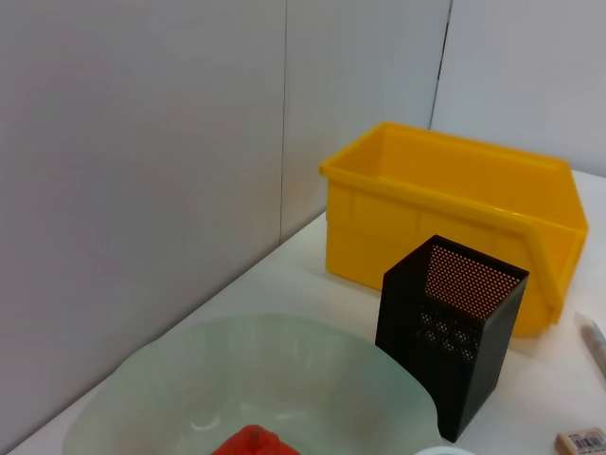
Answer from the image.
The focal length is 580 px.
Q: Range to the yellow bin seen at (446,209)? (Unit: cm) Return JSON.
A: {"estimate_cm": 45.5}
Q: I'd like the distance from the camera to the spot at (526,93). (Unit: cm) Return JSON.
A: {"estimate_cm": 80.6}
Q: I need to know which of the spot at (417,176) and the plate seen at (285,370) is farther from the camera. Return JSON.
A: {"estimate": "spot at (417,176)"}
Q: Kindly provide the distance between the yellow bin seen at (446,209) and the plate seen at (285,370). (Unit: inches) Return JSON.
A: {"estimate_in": 7.0}
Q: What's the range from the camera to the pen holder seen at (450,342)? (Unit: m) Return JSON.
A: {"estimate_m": 0.365}
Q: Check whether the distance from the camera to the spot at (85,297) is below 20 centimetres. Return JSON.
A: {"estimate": false}
